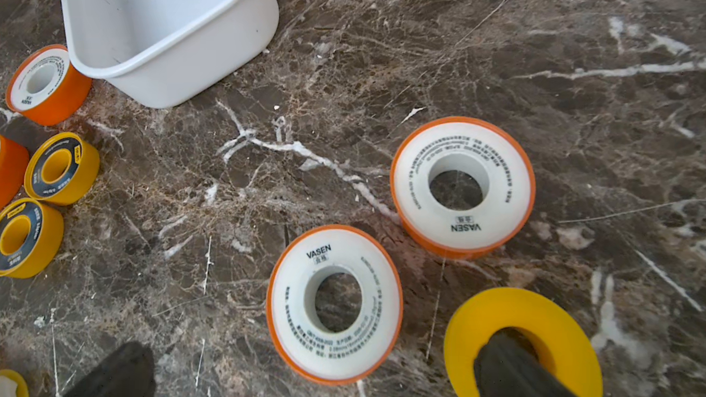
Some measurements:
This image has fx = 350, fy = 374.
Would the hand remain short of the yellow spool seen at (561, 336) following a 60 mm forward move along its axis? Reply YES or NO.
NO
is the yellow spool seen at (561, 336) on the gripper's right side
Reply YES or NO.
YES
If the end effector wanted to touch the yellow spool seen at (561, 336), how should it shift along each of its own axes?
104 mm right, 41 mm down, 39 mm forward
